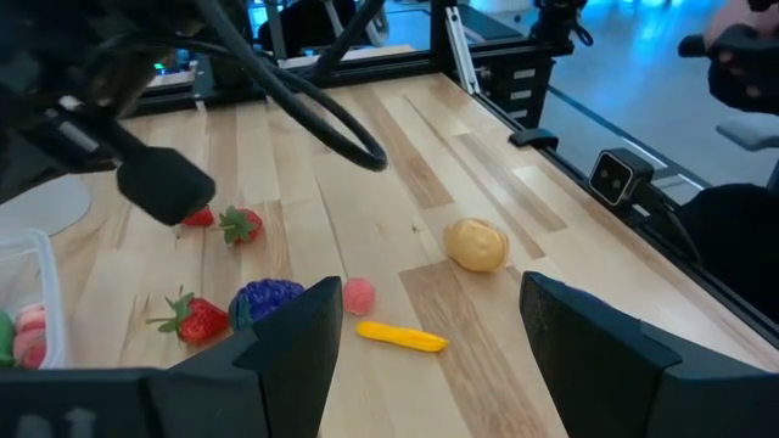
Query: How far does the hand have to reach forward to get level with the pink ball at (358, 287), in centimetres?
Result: Roughly 17.4 cm.
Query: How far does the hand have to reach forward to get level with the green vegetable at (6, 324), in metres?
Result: Roughly 0.141 m.
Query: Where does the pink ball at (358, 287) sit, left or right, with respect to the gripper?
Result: Left.
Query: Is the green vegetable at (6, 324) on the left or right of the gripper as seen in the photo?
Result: Left.
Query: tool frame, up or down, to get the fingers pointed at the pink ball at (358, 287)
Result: Down.
